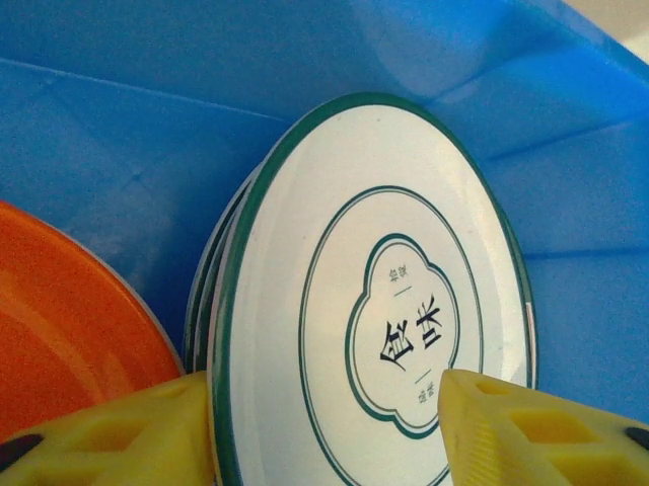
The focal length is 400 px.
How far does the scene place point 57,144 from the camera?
0.121 metres

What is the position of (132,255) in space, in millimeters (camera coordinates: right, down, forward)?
(-63, 4, 130)

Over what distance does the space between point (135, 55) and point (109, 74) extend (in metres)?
0.015

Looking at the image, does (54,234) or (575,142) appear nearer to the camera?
(54,234)

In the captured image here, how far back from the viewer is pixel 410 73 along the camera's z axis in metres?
0.134

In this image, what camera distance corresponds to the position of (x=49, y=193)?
11.9 centimetres

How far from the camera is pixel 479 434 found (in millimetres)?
71

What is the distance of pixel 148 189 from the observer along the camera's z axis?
135mm

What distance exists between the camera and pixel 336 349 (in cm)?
12.0

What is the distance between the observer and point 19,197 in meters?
0.115

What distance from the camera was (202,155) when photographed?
5.74 inches

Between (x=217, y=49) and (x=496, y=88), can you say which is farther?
(x=496, y=88)

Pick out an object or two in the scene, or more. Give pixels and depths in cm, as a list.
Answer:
- orange plate (61, 324): 9.0 cm

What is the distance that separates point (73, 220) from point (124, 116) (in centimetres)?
3.8

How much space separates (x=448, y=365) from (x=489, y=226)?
0.069 meters

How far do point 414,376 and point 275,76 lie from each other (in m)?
0.117

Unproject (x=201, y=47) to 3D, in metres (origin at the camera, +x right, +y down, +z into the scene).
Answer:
(-0.036, -0.057, 0.115)

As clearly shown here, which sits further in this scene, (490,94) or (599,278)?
(599,278)
